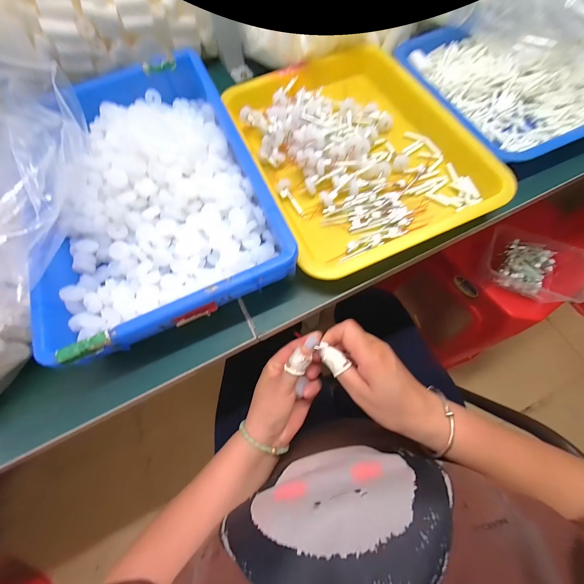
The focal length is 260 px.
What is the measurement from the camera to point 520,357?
3.586 ft

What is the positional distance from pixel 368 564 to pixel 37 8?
0.665 meters

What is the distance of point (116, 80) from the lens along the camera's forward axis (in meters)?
0.353

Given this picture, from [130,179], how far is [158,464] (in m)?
0.981

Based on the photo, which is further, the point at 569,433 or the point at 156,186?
the point at 569,433

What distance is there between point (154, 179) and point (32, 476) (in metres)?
1.210

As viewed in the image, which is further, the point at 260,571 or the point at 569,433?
the point at 569,433

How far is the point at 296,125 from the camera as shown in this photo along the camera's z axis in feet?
1.100

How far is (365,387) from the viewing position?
260 mm

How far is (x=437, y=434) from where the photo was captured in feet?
0.818

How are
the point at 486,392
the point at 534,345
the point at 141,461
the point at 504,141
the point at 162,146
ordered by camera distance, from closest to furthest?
the point at 162,146
the point at 504,141
the point at 141,461
the point at 534,345
the point at 486,392

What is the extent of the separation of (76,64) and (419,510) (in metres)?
0.659

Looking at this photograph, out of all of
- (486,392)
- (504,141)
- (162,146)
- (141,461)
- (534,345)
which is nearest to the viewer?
(162,146)

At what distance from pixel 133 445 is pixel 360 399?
0.946m

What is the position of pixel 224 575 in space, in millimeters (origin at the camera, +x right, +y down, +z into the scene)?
(-46, 191, 177)

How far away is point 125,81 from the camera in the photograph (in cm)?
36.0

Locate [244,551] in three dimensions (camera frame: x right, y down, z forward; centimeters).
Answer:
(-3.4, 18.7, 19.0)

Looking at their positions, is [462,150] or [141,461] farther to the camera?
[141,461]

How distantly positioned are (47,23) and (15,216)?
0.299 meters

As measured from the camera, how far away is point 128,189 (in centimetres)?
30.3

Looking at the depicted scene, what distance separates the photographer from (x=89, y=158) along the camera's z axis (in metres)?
0.299

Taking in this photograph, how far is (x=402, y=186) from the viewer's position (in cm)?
32.7

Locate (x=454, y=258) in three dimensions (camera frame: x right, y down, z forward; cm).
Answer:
(36.0, -7.5, 58.0)
